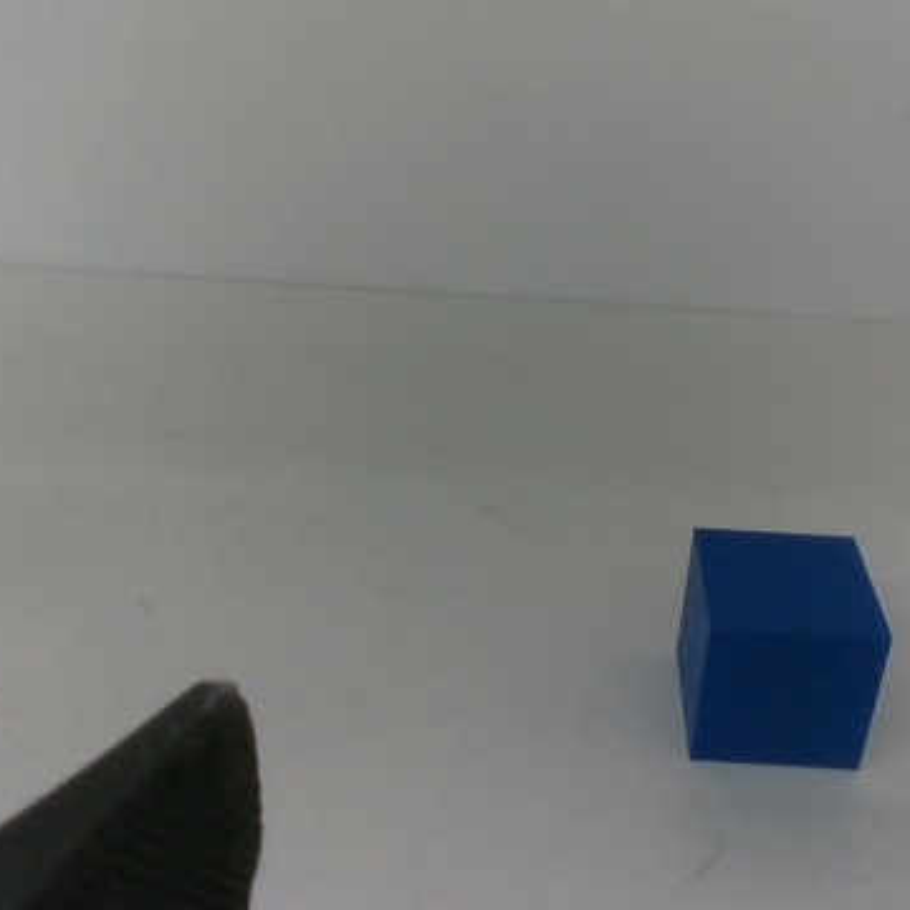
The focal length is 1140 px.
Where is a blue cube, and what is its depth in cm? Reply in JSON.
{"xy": [782, 633], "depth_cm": 31.6}
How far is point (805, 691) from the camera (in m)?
0.33
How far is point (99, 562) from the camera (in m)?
0.41
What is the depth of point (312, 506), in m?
0.45
